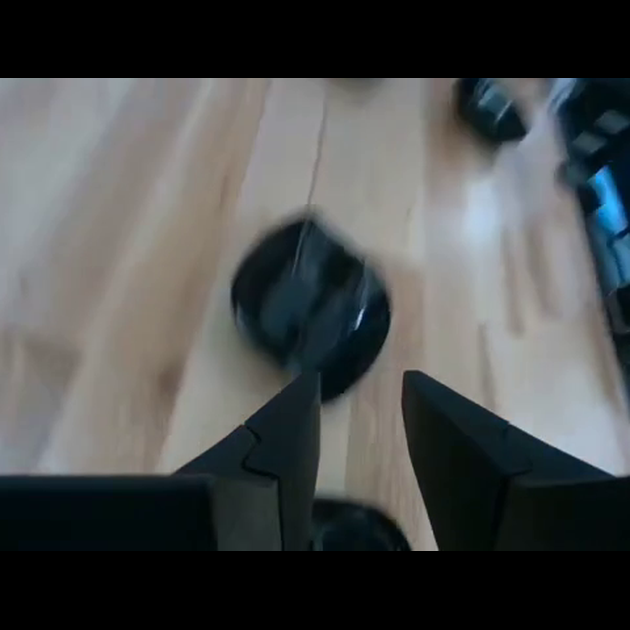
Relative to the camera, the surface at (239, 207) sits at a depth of 257 mm.
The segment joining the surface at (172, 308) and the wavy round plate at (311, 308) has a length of 70 mm.
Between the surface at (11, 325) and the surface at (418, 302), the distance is 221 mm.
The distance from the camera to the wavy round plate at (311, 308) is 204 mm.
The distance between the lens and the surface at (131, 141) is 247 mm.
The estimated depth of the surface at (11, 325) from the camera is 183 mm.
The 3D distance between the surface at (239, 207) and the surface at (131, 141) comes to 71 mm.
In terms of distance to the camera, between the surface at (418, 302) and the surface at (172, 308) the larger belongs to the surface at (418, 302).
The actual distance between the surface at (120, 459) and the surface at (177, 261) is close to 101 mm.
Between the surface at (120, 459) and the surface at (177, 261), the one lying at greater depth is the surface at (177, 261).
